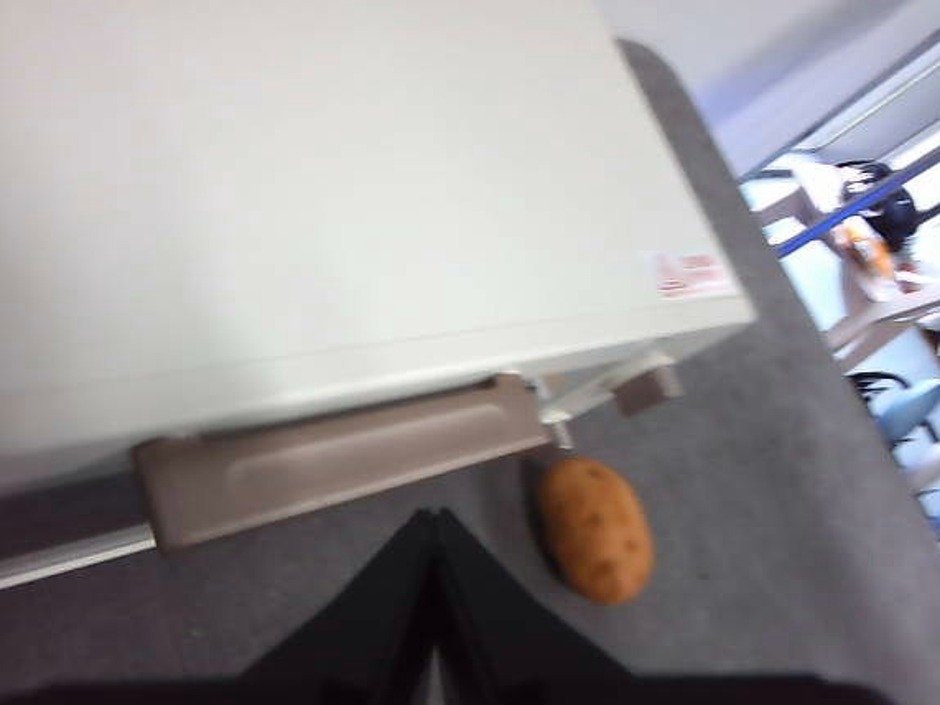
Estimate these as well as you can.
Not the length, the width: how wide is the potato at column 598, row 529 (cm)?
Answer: 7 cm
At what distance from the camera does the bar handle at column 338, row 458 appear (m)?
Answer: 0.21 m
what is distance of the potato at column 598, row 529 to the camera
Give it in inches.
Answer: 18 in
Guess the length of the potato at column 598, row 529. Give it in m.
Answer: 0.09 m
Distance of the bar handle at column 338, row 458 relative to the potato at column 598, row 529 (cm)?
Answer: 28 cm
